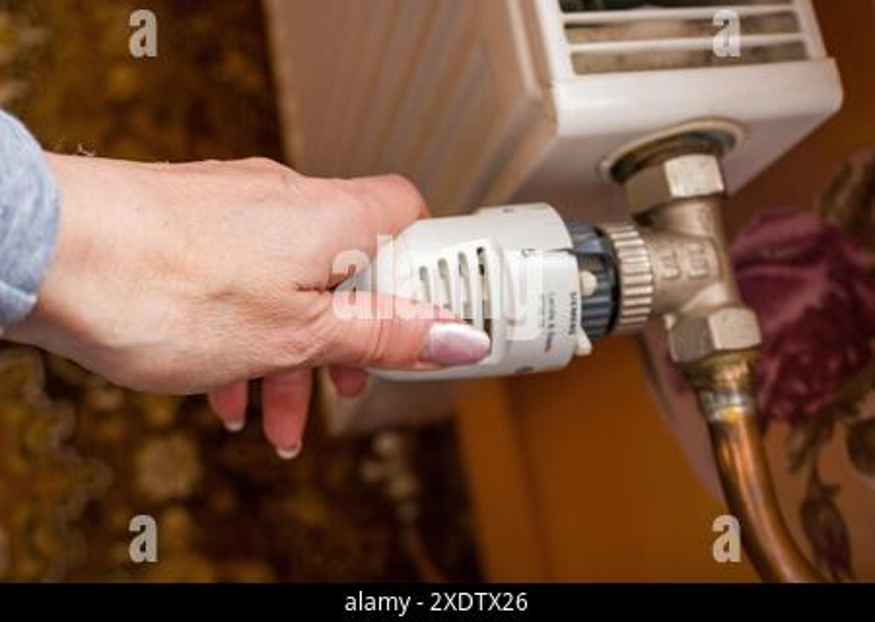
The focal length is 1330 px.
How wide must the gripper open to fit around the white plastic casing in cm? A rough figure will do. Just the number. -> 5
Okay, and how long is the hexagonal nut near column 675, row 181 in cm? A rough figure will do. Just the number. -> 3
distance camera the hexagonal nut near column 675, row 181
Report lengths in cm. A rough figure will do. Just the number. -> 41
